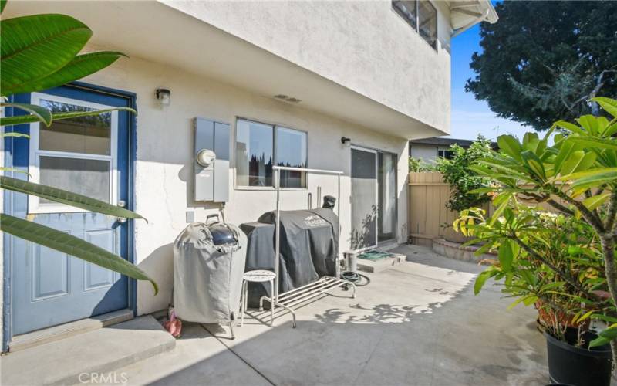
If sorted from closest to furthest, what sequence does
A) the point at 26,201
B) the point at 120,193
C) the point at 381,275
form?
1. the point at 26,201
2. the point at 120,193
3. the point at 381,275

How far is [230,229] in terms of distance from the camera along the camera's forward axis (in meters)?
3.35

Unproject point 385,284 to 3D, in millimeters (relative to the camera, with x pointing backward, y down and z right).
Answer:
(-4891, 1511, 1269)

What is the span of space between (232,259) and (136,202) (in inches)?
51.7

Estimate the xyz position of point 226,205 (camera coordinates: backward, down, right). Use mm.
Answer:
(-4164, 179, -1156)

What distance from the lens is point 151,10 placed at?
98.0 inches

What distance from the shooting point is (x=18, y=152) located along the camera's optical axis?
2.74m

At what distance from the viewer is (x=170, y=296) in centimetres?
362

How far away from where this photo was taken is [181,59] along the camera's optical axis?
343 cm

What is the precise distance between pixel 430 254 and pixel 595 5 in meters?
12.7

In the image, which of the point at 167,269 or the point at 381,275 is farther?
the point at 381,275

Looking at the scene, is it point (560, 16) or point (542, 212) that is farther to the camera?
point (560, 16)

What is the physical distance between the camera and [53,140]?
2973 millimetres

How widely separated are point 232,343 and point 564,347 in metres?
2.81

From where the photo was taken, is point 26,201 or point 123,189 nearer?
point 26,201

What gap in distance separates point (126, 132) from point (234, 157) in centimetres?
137

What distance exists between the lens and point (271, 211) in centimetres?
421

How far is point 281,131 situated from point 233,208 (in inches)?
62.6

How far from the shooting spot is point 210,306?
302cm

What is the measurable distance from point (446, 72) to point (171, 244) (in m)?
7.16

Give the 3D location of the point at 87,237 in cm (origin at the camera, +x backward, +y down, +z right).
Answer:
(-312, 47, -233)

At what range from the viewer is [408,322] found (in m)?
3.53

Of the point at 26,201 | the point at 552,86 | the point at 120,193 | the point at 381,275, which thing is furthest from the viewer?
the point at 552,86
